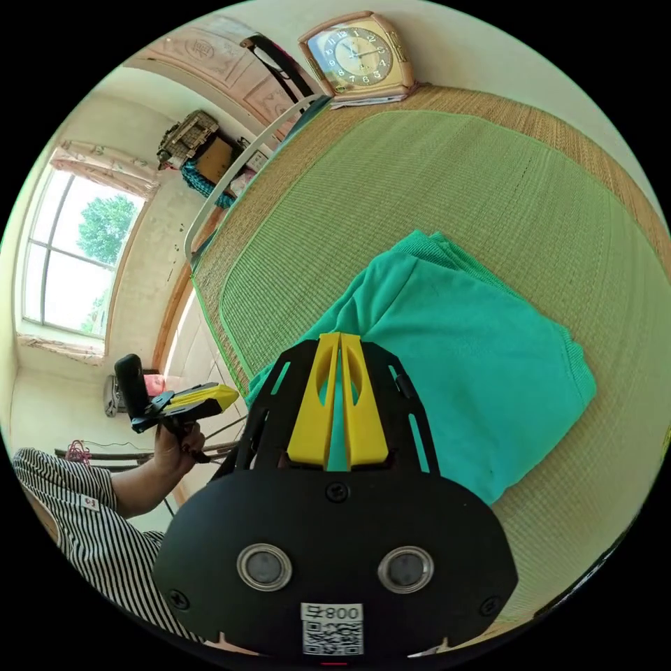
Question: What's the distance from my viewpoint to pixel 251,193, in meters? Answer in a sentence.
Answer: Seen from the camera, pixel 251,193 lies at a depth of 0.544 m.

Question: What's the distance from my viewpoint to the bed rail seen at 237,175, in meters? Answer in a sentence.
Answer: Seen from the camera, the bed rail seen at 237,175 lies at a depth of 1.318 m.

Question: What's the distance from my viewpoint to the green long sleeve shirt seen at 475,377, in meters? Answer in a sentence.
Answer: Seen from the camera, the green long sleeve shirt seen at 475,377 lies at a depth of 0.185 m.

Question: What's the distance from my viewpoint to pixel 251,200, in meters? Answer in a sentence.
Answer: Seen from the camera, pixel 251,200 lies at a depth of 0.530 m.

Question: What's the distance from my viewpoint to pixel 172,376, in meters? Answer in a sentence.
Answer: Seen from the camera, pixel 172,376 lies at a depth of 2.289 m.

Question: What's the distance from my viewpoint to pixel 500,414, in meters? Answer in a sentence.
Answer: Seen from the camera, pixel 500,414 lies at a depth of 0.163 m.

